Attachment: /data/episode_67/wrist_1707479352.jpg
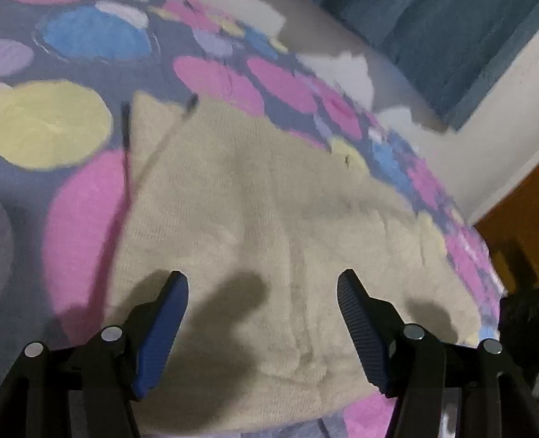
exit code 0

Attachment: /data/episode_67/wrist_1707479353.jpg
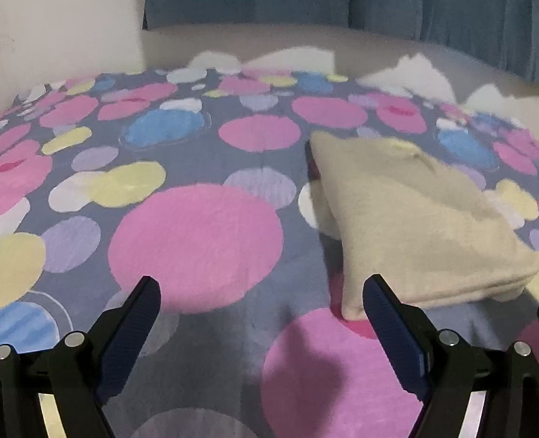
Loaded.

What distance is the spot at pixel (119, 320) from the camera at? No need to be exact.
Approximately 78mm.
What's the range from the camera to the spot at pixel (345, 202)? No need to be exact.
Approximately 242mm.
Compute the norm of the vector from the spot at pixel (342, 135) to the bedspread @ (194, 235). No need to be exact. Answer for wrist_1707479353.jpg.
Approximately 309mm.
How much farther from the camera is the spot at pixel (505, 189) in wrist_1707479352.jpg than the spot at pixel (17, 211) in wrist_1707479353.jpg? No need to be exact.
1514mm.
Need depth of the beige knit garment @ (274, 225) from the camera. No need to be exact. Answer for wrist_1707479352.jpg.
Approximately 193mm.
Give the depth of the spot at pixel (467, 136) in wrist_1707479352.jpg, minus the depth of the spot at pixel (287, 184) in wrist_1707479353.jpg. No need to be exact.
846mm.
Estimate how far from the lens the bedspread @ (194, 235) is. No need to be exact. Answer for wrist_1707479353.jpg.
Approximately 259mm.
